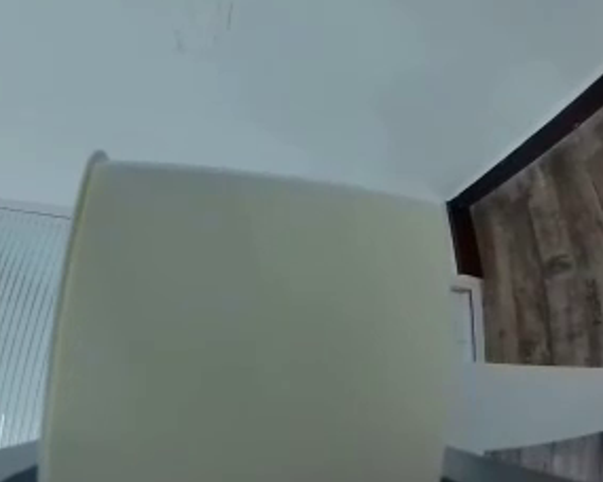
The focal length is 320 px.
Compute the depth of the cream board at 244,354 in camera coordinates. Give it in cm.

5.8 centimetres

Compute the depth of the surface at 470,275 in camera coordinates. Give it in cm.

96.5 centimetres

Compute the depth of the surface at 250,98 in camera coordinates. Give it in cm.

67.9 centimetres

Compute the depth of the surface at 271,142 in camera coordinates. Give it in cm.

79.1 centimetres

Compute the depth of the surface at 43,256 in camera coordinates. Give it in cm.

61.8 centimetres

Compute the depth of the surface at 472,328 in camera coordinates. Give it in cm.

91.0 centimetres

